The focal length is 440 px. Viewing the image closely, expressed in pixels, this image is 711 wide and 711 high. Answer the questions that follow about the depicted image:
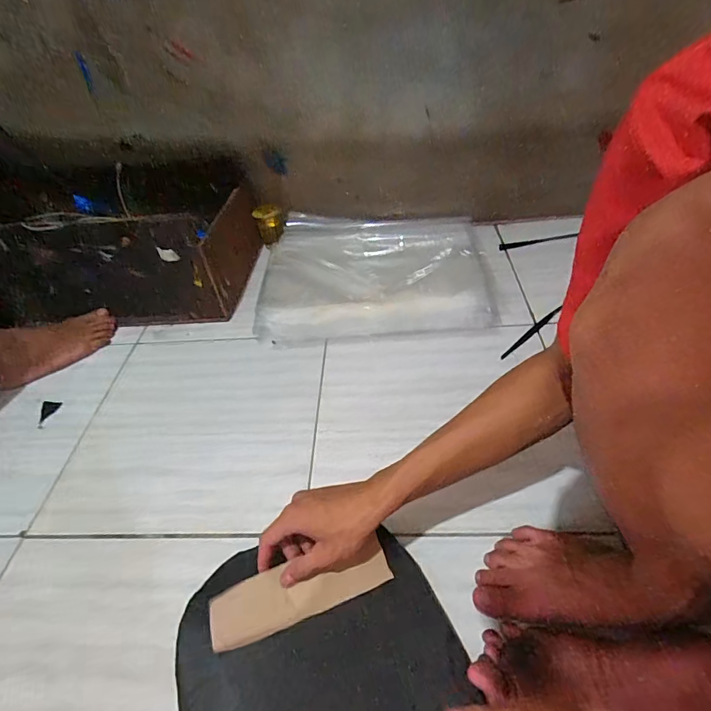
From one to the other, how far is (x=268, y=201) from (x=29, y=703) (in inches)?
35.64

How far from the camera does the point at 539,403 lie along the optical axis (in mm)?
448

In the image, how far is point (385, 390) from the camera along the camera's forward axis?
0.737 m

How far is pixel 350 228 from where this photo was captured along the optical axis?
1.017 meters

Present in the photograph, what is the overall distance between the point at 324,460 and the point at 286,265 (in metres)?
0.483

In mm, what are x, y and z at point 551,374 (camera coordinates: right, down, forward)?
(199, 19, 446)

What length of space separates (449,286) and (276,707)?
67.7 centimetres

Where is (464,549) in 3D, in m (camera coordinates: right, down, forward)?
(0.134, 0.238, 0.543)

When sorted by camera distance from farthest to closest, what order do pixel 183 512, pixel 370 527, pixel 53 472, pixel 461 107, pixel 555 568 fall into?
pixel 461 107, pixel 53 472, pixel 183 512, pixel 555 568, pixel 370 527

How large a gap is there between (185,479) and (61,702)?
0.265 m

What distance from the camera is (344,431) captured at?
677mm

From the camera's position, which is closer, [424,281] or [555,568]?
[555,568]

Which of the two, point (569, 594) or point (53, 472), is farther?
point (53, 472)

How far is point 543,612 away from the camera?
0.463 metres

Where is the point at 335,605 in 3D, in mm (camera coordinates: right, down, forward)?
(-21, 264, 465)

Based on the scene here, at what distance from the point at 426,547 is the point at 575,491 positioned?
209mm

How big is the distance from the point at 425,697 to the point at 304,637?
5.02 inches

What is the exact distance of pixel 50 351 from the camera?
0.821 metres

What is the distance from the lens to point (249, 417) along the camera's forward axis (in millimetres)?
732

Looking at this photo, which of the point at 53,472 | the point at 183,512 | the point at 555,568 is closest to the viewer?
the point at 555,568

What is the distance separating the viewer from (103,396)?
0.785m

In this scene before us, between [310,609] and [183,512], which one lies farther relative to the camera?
[183,512]

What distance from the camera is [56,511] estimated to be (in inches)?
24.61
